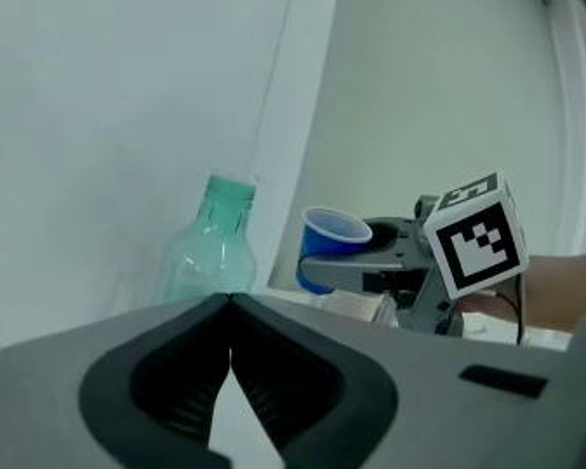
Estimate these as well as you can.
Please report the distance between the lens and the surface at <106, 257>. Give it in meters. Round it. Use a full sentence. In this image, the depth of the surface at <106, 257> is roughly 0.40 metres.
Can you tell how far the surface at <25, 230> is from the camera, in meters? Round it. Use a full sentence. Relative to the camera, the surface at <25, 230> sits at a depth of 0.33 metres.
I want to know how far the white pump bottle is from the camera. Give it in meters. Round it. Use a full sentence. I don't see a white pump bottle.
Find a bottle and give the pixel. <216, 240>
